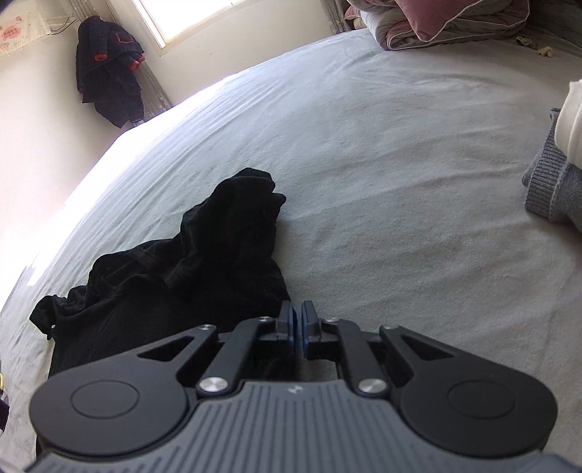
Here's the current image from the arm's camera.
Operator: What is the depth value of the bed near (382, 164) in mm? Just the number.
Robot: 226
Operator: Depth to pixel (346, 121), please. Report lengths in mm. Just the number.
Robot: 307
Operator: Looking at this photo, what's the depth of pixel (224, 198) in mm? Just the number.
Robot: 200
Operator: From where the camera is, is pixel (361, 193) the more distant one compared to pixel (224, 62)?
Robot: No.
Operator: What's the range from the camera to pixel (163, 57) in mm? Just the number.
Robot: 1800
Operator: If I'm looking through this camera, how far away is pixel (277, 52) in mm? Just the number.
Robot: 1802
